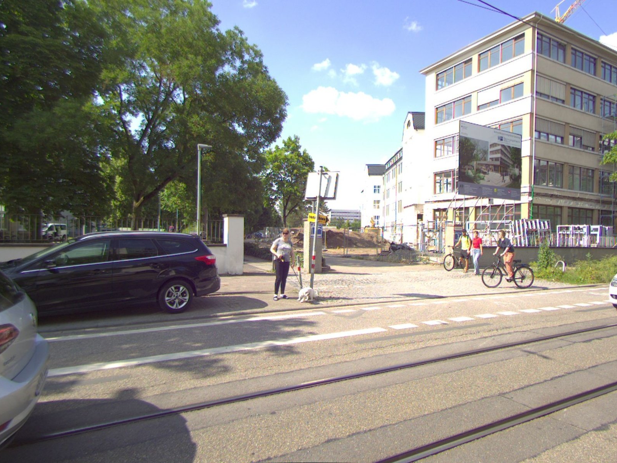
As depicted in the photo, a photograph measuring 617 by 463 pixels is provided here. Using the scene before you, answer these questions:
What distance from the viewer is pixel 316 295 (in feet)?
30.2

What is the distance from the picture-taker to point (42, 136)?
16.7 meters

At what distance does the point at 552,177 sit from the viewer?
4161 centimetres

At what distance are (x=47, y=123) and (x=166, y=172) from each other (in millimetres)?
6600

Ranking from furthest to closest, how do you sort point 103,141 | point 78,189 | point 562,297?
1. point 78,189
2. point 103,141
3. point 562,297

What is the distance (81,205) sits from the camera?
17.1m

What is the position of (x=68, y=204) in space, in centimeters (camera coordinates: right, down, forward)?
(-1063, -115, 1697)

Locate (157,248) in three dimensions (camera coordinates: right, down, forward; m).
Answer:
(-2.90, 0.31, 7.34)

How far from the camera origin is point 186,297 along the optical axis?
7.42 metres

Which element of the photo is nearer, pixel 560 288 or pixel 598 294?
pixel 598 294

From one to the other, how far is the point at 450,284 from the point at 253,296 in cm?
681

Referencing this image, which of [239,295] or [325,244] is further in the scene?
[325,244]

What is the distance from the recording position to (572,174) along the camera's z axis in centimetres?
3991

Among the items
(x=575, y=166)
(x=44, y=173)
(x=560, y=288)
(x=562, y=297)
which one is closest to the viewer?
(x=562, y=297)

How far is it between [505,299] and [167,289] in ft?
25.1

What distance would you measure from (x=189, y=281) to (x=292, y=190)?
34.1 meters

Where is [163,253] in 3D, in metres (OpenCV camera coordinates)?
(-2.76, 0.41, 7.25)

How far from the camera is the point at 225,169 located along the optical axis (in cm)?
1790

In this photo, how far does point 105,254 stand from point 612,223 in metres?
53.1

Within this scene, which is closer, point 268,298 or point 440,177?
point 268,298

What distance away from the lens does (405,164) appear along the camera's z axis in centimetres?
6145

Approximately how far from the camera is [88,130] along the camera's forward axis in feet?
49.9

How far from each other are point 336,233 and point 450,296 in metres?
35.9
